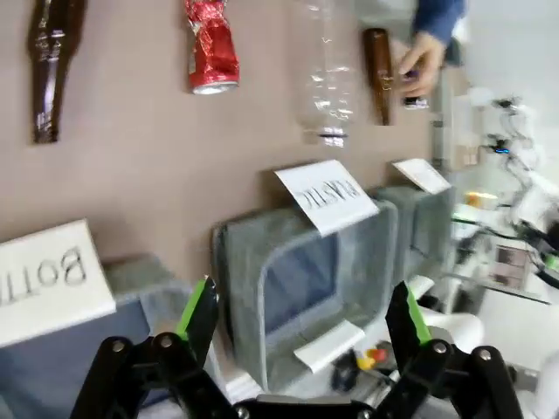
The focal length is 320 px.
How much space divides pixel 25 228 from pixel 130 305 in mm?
143

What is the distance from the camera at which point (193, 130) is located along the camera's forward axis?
1.128 feet

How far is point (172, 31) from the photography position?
0.299m

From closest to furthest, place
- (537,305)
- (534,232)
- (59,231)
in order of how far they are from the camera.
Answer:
(59,231) < (534,232) < (537,305)

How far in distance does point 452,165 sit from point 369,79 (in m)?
1.266

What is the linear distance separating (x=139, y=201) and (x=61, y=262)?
111mm

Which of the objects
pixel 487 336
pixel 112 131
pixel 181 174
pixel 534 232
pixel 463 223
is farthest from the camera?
pixel 487 336

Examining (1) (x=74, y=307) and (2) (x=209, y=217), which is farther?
(2) (x=209, y=217)

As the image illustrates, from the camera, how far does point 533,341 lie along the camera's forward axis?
7.168 feet

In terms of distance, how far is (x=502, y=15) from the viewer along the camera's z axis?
86.03 inches

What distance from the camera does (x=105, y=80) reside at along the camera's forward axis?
0.263 m

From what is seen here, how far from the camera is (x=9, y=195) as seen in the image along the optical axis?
216 millimetres

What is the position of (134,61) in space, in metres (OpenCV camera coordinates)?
(-0.150, -0.158, 0.278)

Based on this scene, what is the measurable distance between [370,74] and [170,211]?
1.483 feet

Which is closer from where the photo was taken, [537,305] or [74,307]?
[74,307]

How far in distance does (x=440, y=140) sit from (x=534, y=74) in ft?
6.674

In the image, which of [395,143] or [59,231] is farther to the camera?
[395,143]

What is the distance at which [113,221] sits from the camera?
0.296 meters

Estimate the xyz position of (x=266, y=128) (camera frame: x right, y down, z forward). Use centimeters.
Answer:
(-1.7, -11.5, 41.7)

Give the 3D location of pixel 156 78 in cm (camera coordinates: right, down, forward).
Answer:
(-13.1, -14.5, 30.0)

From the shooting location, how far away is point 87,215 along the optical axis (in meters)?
0.276

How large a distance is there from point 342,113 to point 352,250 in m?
0.243

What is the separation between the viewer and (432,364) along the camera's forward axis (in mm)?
85
